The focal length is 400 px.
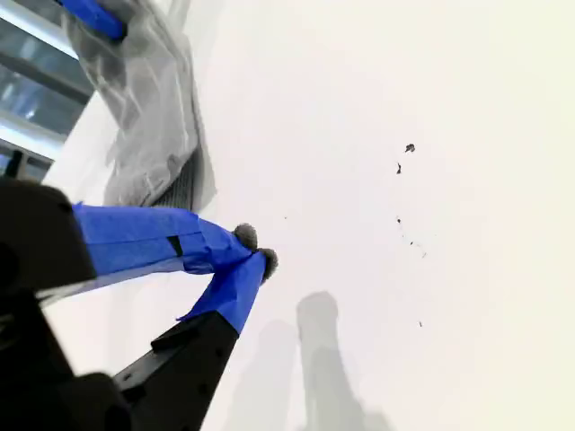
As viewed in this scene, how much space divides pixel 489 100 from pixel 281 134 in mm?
106

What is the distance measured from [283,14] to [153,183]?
0.454 feet

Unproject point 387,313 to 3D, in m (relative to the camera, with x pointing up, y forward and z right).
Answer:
(-0.033, 0.134, 0.032)

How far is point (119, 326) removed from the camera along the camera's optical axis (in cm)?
26.5

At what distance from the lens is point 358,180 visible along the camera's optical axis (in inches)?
6.37

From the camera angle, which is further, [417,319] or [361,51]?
[361,51]

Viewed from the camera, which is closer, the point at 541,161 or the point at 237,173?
the point at 541,161

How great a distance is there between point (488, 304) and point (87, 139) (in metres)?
0.492

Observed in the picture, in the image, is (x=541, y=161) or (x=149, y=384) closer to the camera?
(x=149, y=384)

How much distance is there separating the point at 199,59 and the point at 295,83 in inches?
5.79

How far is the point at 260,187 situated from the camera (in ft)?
0.691

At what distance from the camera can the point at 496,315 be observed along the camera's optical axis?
111 millimetres

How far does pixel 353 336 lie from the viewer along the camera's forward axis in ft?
0.462

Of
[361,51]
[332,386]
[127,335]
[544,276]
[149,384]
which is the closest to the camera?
[149,384]

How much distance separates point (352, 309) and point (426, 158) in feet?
0.194

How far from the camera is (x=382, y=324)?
0.134 meters

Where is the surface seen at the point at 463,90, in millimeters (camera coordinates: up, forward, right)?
(43, 140, 59)

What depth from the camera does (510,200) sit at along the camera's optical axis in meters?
0.117

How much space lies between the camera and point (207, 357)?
0.089m

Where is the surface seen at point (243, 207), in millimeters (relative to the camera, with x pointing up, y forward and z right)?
(4, 215, -25)

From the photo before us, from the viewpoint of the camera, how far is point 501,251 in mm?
115

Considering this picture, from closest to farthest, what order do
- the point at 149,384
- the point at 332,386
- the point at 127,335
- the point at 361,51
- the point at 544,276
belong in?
the point at 149,384 → the point at 544,276 → the point at 332,386 → the point at 361,51 → the point at 127,335
